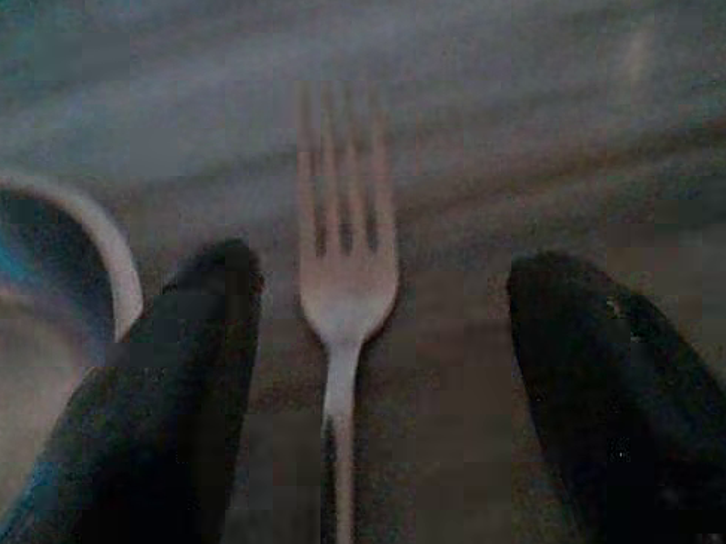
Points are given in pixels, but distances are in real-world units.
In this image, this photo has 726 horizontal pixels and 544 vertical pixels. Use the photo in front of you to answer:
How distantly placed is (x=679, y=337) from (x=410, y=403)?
4.4 cm

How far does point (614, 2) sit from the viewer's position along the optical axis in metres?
0.18

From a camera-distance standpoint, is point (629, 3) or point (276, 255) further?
point (629, 3)

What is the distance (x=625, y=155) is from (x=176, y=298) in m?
0.10

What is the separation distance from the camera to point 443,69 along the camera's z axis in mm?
173

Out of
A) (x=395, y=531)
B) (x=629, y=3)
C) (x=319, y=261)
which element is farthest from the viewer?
(x=629, y=3)

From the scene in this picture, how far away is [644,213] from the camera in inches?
4.92

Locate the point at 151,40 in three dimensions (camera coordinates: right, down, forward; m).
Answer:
(-0.081, -0.088, 0.222)

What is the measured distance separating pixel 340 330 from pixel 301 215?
0.117 ft

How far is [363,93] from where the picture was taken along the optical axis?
0.17 m

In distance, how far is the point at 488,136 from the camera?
14.9 centimetres

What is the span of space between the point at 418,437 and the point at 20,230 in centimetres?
9.8

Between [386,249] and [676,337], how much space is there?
64mm

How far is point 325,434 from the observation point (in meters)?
0.10

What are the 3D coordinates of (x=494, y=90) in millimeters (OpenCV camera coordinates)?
(35, -49, 161)

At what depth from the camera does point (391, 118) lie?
16.0 centimetres

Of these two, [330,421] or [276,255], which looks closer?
[330,421]

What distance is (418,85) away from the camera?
16.9 centimetres

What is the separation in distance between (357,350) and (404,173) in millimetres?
51

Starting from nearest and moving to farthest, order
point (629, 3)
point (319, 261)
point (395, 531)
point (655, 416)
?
point (655, 416) → point (395, 531) → point (319, 261) → point (629, 3)

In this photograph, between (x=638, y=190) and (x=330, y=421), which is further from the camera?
(x=638, y=190)

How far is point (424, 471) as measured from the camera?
9.7cm

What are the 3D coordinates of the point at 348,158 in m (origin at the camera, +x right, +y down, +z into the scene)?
(-0.004, -0.029, 0.151)
